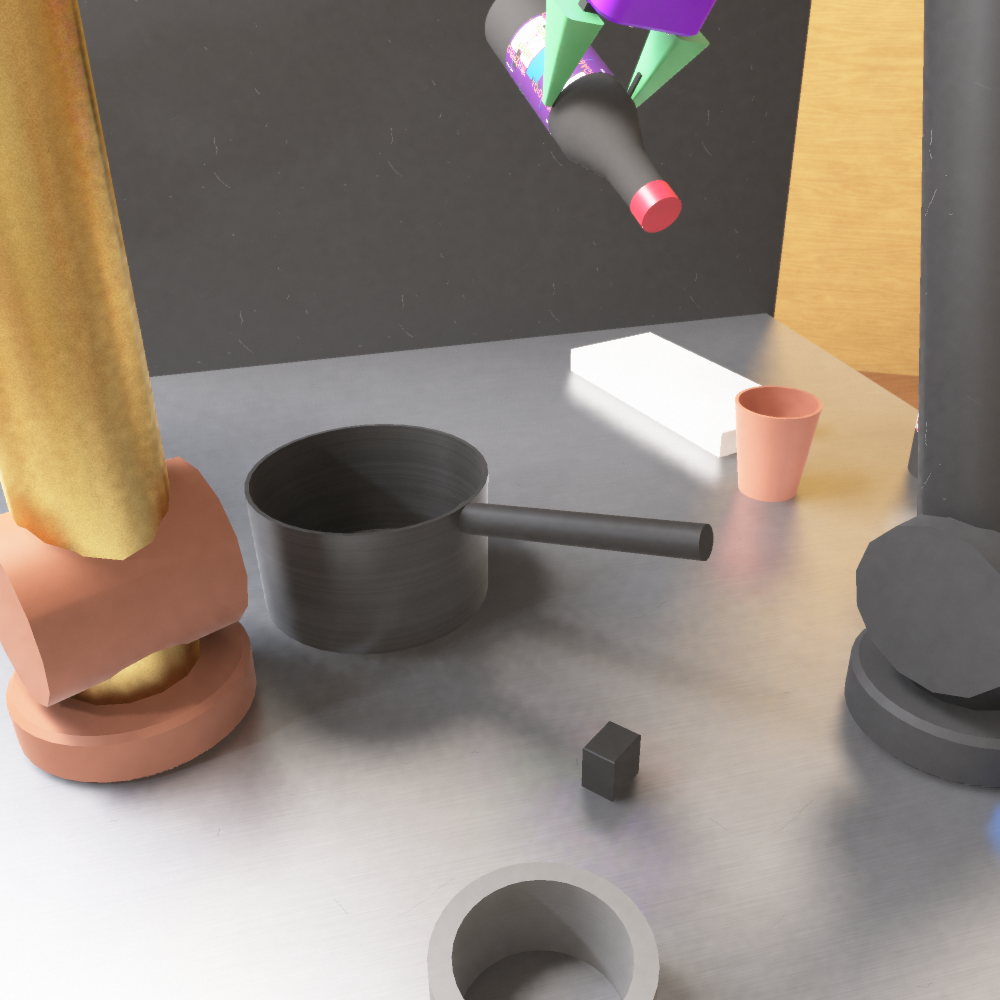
Question: What's the straight distance from the pot at pixel (409,563) over to the point at (340,301)? Give it in cm. Number only.
Answer: 58

Question: distance from camera to the point at (49,721)? Give it in cm. Number only.
Answer: 57

Question: Tell me how far into the scene the pot at pixel (409,563) sits, measured from the camera. Give it in cm. Number only.
Answer: 65

Question: I need to know which is nearer the camera, the bottle at pixel (583,112) or the cup at pixel (773,439).
Answer: bottle

